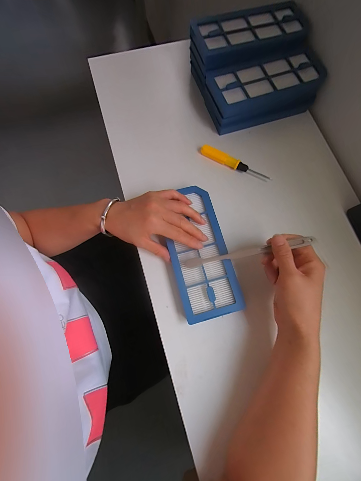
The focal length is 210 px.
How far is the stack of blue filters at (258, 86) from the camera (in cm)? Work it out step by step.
Edges: (206, 106), (326, 72)
Real size across the view: about 23.4 cm
Size in pixels = sqrt((326 - 206)^2 + (106 - 72)^2) = 125 px
Distance from the camera = focal length * real size / size in pixels = 210 * 23.4 / 125 = 39.3 cm
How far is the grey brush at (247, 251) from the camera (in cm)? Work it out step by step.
Edges: (183, 265), (314, 239)
Real size across the view: about 18.7 cm
Size in pixels = sqrt((314 - 183)^2 + (265 - 239)^2) = 134 px
Distance from the camera = focal length * real size / size in pixels = 210 * 18.7 / 134 = 29.3 cm
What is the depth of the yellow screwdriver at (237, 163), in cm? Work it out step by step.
Edges: (200, 148), (270, 179)
Real size across the view: about 13.8 cm
Size in pixels = sqrt((270 - 200)^2 + (179 - 148)^2) = 77 px
Distance from the camera = focal length * real size / size in pixels = 210 * 13.8 / 77 = 37.6 cm
